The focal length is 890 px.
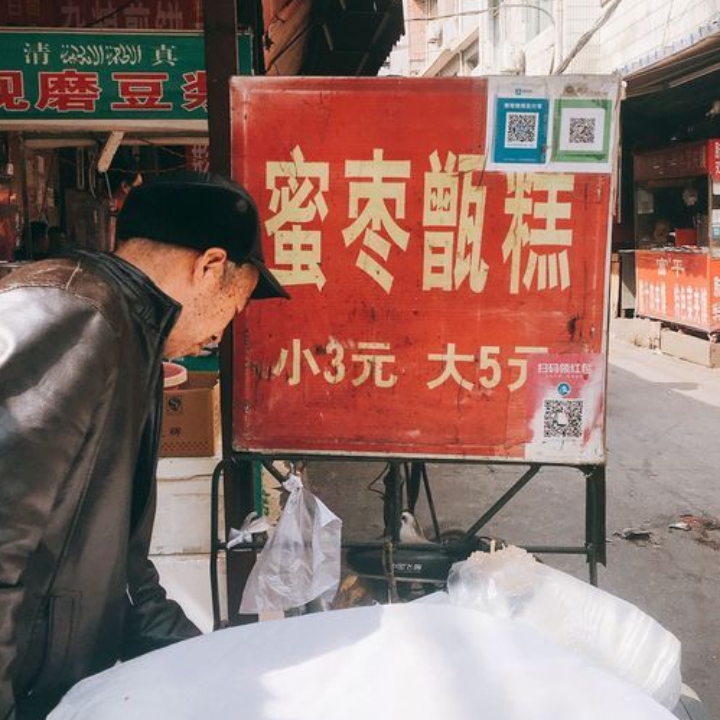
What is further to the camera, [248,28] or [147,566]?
[248,28]

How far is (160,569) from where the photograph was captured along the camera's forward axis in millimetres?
3748

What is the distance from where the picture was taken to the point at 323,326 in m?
2.97

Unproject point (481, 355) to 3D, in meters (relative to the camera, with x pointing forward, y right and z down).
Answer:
(2.95, 0.40, -0.01)

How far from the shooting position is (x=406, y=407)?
3.00 meters

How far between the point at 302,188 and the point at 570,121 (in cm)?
87

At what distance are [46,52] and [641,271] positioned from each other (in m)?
12.0

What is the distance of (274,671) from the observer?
149 cm

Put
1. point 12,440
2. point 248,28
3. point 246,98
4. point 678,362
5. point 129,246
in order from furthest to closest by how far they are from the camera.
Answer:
point 678,362 > point 248,28 > point 246,98 > point 129,246 > point 12,440

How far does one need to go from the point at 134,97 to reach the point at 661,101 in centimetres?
1099

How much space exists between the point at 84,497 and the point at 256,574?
133cm

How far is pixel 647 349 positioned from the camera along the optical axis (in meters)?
14.1

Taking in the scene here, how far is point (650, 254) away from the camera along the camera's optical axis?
14.6 m

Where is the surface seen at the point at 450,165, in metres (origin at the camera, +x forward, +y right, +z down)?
(2.86, 0.29, -0.62)

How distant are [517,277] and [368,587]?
1.30m

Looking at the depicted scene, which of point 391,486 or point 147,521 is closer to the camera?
point 147,521

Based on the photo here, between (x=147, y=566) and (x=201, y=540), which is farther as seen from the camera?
(x=201, y=540)

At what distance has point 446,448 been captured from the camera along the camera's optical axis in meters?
3.01

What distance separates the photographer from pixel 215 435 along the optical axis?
4.09m

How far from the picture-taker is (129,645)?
197 centimetres

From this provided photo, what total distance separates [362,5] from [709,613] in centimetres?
654

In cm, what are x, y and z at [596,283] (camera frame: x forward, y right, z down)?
(290, 76, -25)

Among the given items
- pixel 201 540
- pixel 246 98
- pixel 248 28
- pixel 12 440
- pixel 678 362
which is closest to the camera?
pixel 12 440
